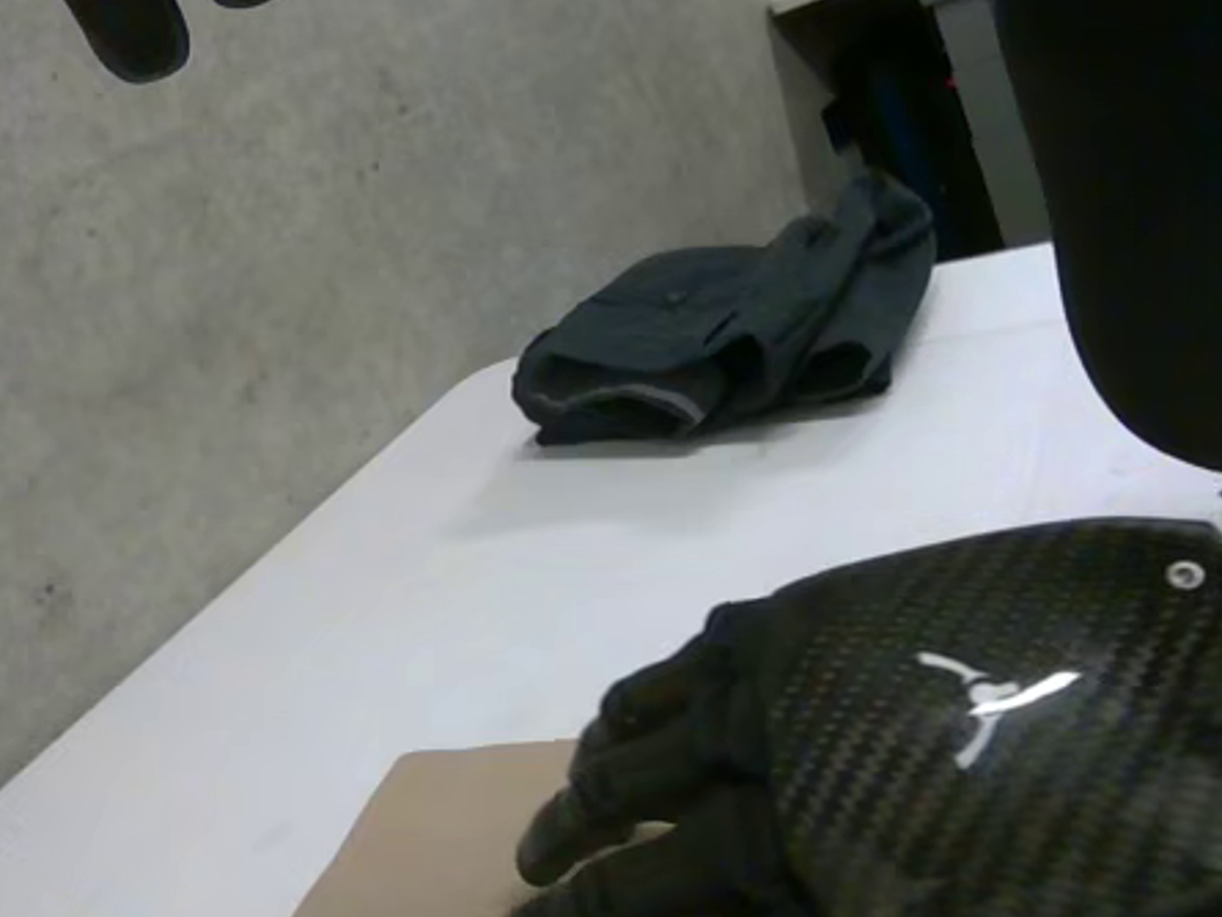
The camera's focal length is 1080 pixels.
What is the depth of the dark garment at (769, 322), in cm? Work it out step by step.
True size ≈ 27.1 cm
Edges: (527, 416), (932, 260)
Apparent size = √((932 − 527)² + (416 − 260)²) = 434 px
Distance from the camera = focal length × true size / apparent size = 1080 × 27.1 / 434 = 67.4 cm
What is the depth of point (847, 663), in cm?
21.3
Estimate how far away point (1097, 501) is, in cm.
44.5
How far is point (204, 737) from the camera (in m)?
0.570
